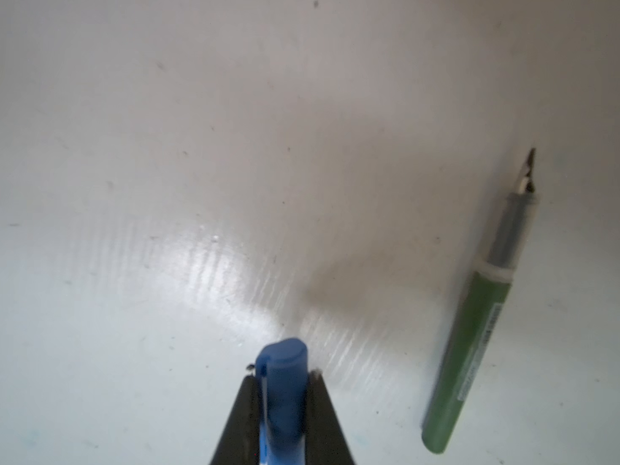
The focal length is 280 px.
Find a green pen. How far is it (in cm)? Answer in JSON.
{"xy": [494, 271], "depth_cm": 10.5}
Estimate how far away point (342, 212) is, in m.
0.110
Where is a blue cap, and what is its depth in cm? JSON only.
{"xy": [282, 357], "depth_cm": 8.2}
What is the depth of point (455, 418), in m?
0.121
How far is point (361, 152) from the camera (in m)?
0.104
